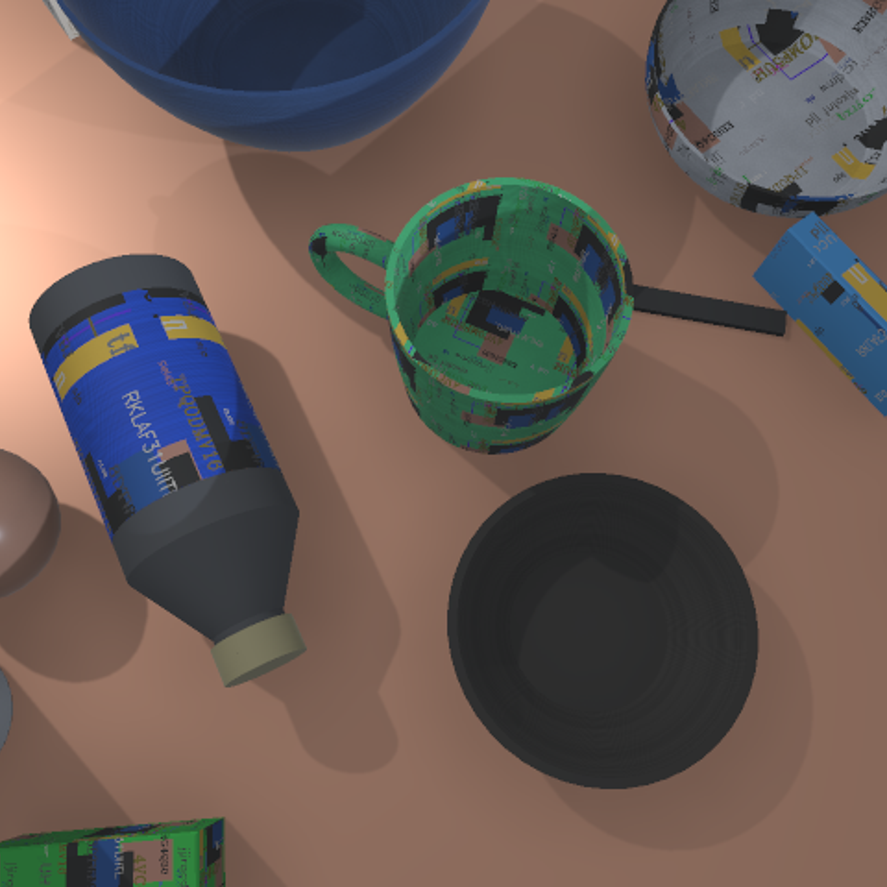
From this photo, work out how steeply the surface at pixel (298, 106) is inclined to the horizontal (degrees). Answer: 83 deg.
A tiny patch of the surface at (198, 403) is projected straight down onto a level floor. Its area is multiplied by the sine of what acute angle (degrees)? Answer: 58 deg.
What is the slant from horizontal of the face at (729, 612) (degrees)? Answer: 55 deg.
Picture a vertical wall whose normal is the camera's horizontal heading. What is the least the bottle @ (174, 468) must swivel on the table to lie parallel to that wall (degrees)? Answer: 64 deg.
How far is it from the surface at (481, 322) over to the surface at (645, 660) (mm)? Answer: 150 mm.
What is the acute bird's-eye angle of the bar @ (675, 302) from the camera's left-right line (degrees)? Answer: 11 deg.
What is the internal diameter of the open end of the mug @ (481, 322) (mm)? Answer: 78 mm.
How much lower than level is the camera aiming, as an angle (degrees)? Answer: 73 deg.
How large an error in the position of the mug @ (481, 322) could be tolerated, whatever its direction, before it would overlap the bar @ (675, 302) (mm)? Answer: 11 mm.
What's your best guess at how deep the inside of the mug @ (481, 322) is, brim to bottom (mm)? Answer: 72 mm.
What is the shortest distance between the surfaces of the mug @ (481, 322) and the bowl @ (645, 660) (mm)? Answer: 18 mm.
